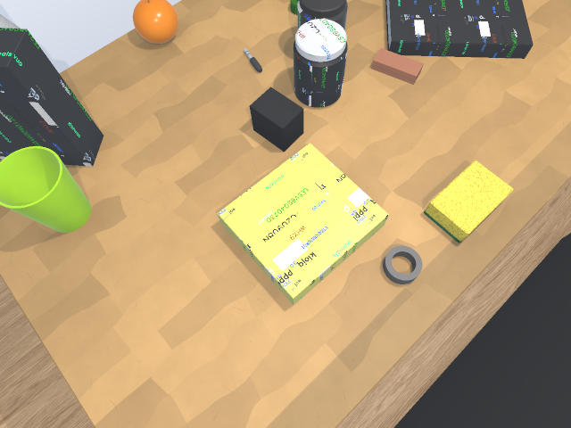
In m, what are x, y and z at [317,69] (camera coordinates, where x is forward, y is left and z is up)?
(0.606, -0.046, 0.211)

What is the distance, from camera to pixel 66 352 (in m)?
0.533

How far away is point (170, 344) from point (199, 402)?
81mm

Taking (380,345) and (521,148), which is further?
(521,148)

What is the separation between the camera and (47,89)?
532 mm

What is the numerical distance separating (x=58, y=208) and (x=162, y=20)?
376 millimetres

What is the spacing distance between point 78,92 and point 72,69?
0.056 meters

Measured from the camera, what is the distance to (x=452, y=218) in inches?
21.84

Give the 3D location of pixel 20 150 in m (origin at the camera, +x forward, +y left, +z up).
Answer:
(0.538, 0.344, 0.083)

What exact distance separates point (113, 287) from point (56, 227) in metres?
0.119

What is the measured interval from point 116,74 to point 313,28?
0.367m

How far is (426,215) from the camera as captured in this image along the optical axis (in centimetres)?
59.5

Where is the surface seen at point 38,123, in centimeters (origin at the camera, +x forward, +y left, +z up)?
(55.8, 33.3, 12.2)

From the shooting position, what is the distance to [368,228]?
55.1 centimetres

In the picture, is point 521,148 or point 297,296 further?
point 521,148

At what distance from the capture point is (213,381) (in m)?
0.512

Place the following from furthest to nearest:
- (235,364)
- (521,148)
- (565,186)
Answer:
1. (565,186)
2. (521,148)
3. (235,364)

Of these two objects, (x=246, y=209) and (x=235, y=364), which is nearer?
(x=235, y=364)

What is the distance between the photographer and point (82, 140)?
619 millimetres

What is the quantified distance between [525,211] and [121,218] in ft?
1.934

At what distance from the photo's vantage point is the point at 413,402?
1.049 m

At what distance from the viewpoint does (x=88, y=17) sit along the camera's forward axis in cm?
85.9

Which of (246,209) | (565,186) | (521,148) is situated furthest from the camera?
(565,186)
